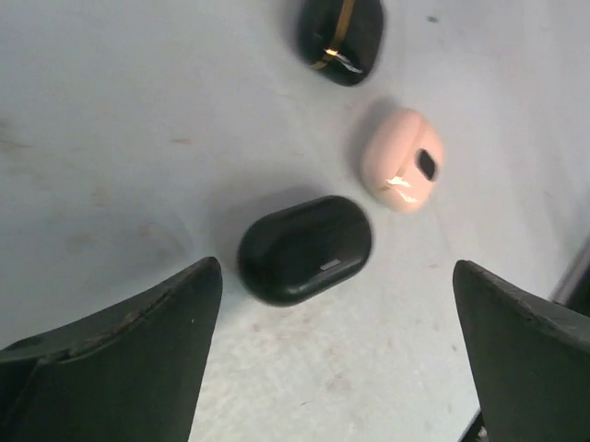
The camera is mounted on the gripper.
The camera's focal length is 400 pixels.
[request] Which one's closer to my fingers, the pink case located at <403, 156> or the black charging case located at <305, 249>?
A. the black charging case
B. the pink case
[reply] A
